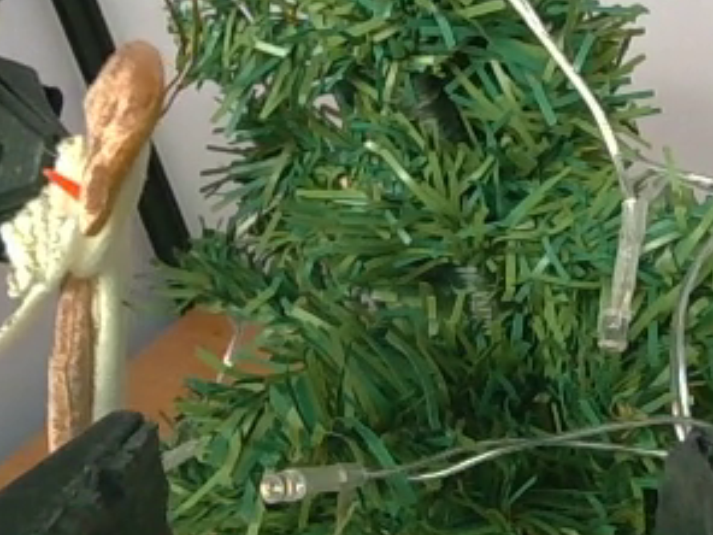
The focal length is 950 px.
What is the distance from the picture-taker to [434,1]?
0.587 ft

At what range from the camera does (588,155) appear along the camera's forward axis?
0.204m

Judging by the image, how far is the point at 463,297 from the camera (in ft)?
0.745

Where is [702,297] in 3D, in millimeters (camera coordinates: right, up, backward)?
(67, -6, -181)

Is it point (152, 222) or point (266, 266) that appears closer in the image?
point (266, 266)

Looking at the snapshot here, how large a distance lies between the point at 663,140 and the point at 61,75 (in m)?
0.568

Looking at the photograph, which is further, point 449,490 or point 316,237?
point 316,237

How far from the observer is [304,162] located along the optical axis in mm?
241

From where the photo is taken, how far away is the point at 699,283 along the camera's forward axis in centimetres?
18.0

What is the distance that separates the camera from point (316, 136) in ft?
0.770

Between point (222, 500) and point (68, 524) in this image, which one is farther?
point (222, 500)

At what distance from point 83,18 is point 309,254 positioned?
731 mm

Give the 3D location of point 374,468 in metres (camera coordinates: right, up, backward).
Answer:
(0.003, -0.035, -0.172)

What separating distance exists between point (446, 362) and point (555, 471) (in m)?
0.042

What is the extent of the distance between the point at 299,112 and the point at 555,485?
0.362 ft

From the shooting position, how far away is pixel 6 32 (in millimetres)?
842

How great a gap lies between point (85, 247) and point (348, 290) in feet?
0.217

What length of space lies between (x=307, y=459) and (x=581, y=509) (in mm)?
52

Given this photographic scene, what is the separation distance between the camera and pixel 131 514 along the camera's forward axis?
0.089 meters

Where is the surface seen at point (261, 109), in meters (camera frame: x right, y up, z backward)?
(-0.023, 0.038, -0.226)

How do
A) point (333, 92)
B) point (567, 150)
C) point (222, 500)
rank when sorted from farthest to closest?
point (222, 500) > point (333, 92) > point (567, 150)

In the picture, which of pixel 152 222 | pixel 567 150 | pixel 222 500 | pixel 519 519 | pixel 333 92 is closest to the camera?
pixel 519 519

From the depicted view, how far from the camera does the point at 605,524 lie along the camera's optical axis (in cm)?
17.5
